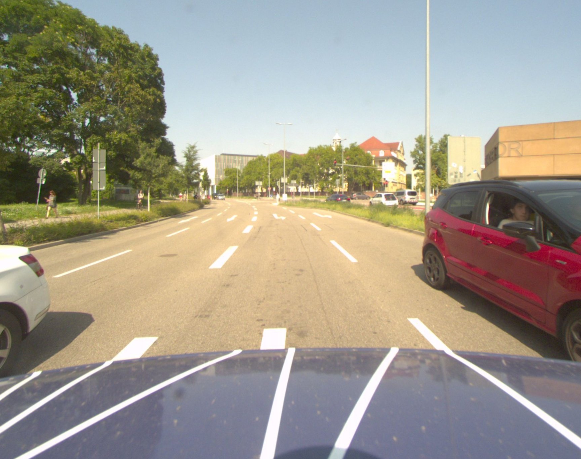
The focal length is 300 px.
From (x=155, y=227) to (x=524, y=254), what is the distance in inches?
670

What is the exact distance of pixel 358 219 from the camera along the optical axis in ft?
57.6

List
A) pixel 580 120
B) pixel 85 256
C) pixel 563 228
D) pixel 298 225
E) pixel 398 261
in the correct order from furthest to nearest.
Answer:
pixel 580 120 > pixel 298 225 > pixel 85 256 > pixel 398 261 > pixel 563 228

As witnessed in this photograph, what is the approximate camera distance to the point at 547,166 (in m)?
26.4

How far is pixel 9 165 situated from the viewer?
842cm

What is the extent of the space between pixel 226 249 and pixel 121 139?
20.6 m

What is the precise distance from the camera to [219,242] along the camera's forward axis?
428 inches

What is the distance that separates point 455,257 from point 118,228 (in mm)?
15216

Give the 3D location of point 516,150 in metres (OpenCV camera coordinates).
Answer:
(20.71, -7.25, 27.24)

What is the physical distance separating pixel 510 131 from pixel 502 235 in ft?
102

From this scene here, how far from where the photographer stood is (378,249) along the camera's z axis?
8757mm

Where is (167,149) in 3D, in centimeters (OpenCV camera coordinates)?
(-1323, -858, 3200)

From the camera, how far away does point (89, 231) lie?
41.3 ft

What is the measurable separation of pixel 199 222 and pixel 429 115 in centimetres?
1368

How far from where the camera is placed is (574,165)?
84.1 feet

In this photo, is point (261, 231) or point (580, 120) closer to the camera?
point (261, 231)

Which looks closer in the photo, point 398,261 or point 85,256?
point 398,261

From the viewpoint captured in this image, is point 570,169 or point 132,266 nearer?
point 132,266

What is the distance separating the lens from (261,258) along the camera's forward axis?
26.4 feet

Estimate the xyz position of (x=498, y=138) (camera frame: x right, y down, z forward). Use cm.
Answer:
(2012, -885, 2857)

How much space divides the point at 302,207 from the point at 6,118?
24.7 meters

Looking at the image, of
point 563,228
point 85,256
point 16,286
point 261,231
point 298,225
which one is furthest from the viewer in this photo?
point 298,225

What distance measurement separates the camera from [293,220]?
61.4 ft
